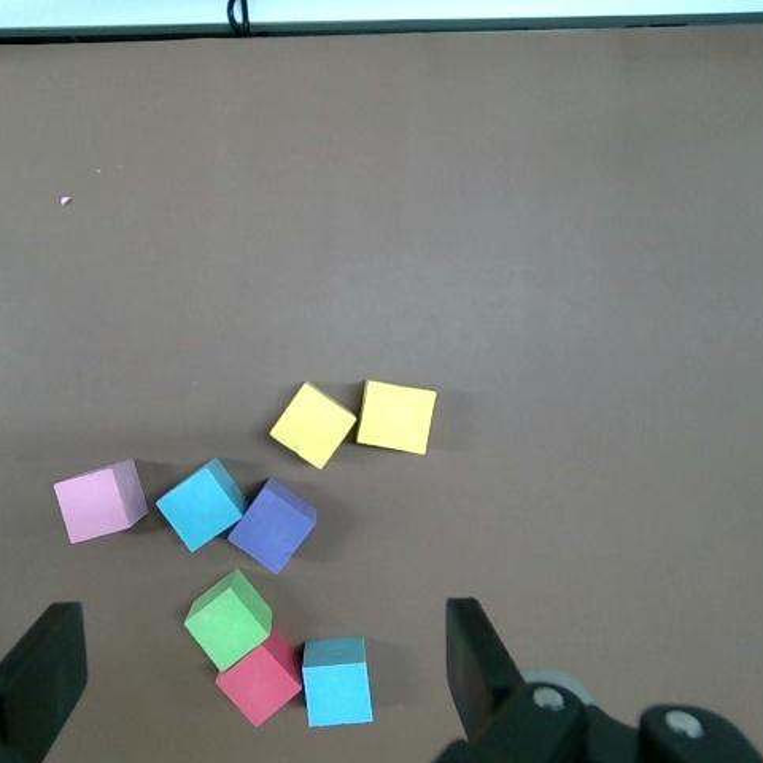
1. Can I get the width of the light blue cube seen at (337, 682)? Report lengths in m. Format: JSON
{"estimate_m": 0.061}
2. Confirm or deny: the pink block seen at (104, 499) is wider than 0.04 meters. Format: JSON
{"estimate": true}
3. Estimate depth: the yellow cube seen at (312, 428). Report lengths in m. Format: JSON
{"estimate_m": 0.570}
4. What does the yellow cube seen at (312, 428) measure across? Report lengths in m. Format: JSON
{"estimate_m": 0.059}
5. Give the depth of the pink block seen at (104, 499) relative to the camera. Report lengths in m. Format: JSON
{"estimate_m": 0.573}
